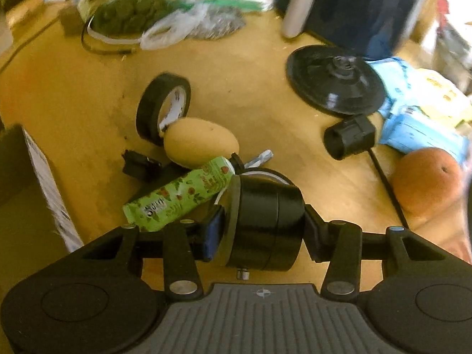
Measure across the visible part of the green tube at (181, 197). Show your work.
Real span: about 2.9 cm
Edges: (173, 180), (189, 211)
Span in the image = sqrt((189 - 173)^2 + (211 - 180)^2) = 35 px
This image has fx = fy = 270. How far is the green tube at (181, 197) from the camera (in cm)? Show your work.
Distance from the camera = focal length * real span / span in the image = 270 * 2.9 / 35 = 22.4 cm
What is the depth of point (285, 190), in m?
0.139
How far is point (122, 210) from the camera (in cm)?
22.7
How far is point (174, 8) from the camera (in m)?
0.400
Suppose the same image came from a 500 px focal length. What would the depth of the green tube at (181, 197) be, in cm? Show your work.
Distance from the camera = focal length * real span / span in the image = 500 * 2.9 / 35 = 41.4 cm
